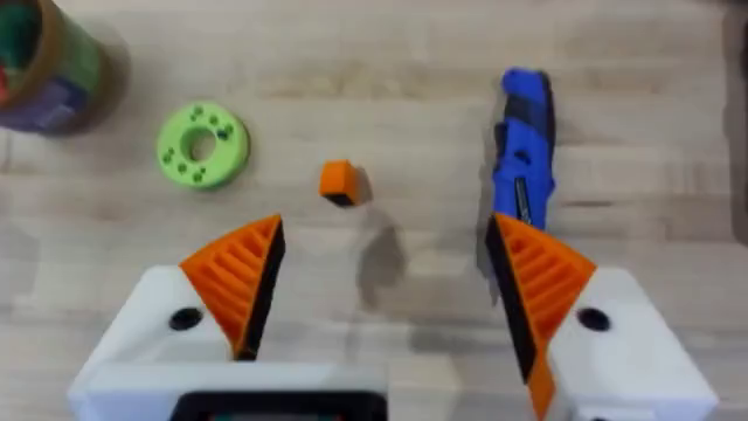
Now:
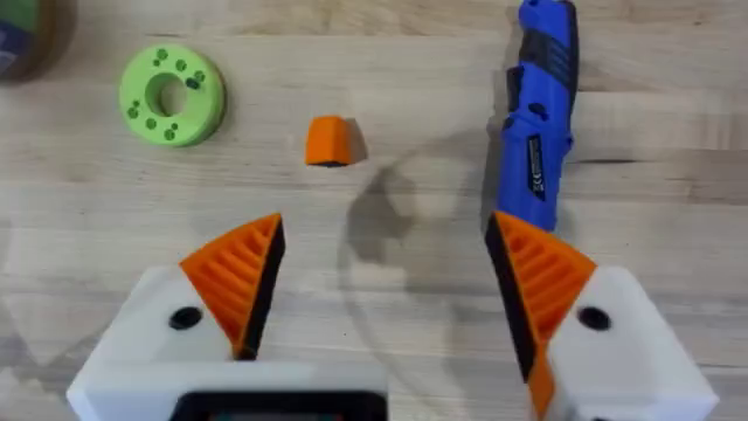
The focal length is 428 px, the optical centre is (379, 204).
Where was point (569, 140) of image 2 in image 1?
[552, 183]
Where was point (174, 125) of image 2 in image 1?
[202, 169]
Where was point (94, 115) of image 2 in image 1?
[132, 161]
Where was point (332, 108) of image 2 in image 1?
[343, 155]
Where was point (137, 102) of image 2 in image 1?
[172, 150]
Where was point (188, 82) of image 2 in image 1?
[218, 133]
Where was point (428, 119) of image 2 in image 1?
[427, 167]
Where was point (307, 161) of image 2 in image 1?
[321, 192]
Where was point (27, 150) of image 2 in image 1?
[67, 191]
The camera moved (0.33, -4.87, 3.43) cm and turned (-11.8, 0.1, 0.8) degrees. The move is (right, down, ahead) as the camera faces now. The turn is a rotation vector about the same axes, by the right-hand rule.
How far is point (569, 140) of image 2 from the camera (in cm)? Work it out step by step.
Match in image 1: (552, 183)
Lens distortion: small
Corrected for the turn = (552, 183) rotated by (11.8, -0.1, -0.8) degrees = (556, 90)
Parallax in y = 90 − 140 = -50 px
Pixels from centre = 90 − 204 = -114 px
Depth = (focal length × move down − pixels from centre × move ahead) / parallax = (428 × (-4.87) − (-114) × 3.43) / (-50) = (-2084.36 − (-391.02)) / (-50) = -1693.34 / (-50) = 33.9 cm
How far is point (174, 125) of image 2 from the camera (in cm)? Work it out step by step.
Match in image 1: (202, 169)
Lens distortion: small
Corrected for the turn = (202, 169) rotated by (11.8, -0.1, -0.8) degrees = (193, 80)
Parallax in y = 80 − 125 = -45 px
Pixels from centre = 80 − 204 = -124 px
Depth = (focal length × move down − pixels from centre × move ahead) / parallax = (428 × (-4.87) − (-124) × 3.43) / (-45) = (-2084.36 − (-425.32)) / (-45) = -1659.04 / (-45) = 36.9 cm
